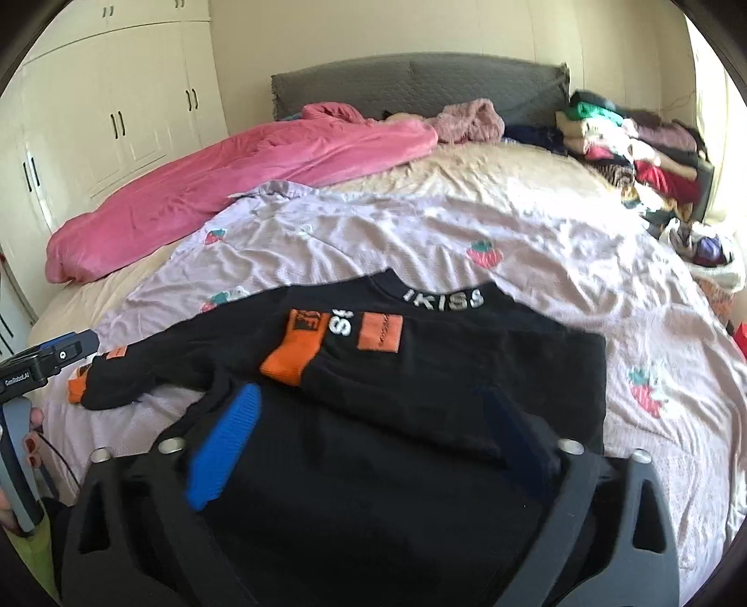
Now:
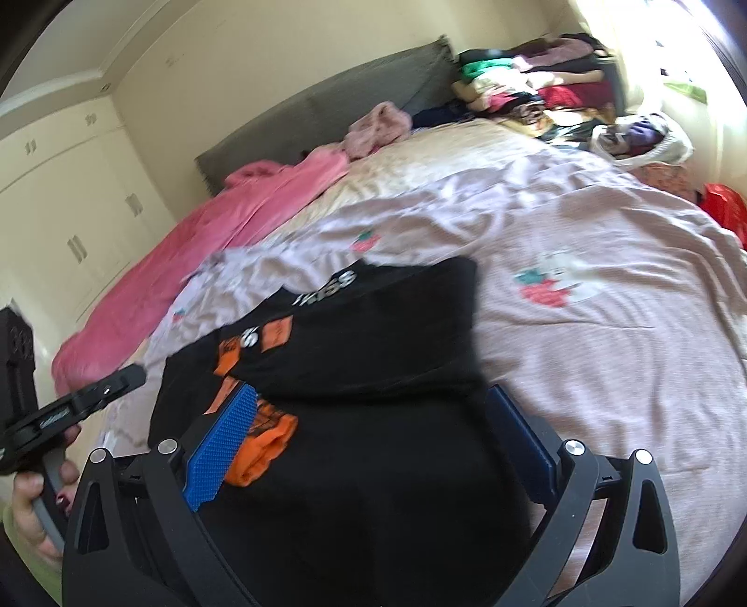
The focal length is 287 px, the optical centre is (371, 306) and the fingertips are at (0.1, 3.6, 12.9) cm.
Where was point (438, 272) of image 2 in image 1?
[583, 343]
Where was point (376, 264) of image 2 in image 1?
[511, 296]
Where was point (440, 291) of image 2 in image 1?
[584, 366]
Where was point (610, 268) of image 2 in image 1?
[688, 396]
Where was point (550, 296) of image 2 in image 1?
[650, 403]
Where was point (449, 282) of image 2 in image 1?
[592, 359]
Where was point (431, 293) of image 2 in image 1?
[573, 364]
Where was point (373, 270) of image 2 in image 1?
[509, 303]
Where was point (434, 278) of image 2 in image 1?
[578, 348]
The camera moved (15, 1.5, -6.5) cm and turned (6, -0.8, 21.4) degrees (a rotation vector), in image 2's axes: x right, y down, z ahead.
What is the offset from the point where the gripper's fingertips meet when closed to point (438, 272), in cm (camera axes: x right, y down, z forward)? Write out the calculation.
Same point in image 1: (583, 343)
Lens distortion: too large to triangulate
Depth by eye ≈ 29.3 cm
Right of the camera ≈ 7.0 cm
Down from the camera ≈ -3.6 cm
From the fingertips = (right, down, depth) − fingertips = (7.0, -3.6, 29.3) − (0.1, 3.6, 12.9) = (6.9, -7.2, 16.4) cm
Between the fingers? no
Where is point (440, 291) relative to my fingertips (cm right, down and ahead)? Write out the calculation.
Same point in image 1: (584, 366)
Lens distortion: too large to triangulate
Depth by eye ≈ 27.4 cm
Right of the camera ≈ 6.8 cm
Down from the camera ≈ -1.5 cm
From the fingertips = (right, down, depth) − fingertips = (6.8, -1.5, 27.4) − (0.1, 3.6, 12.9) = (6.7, -5.1, 14.5) cm
Between the fingers? no
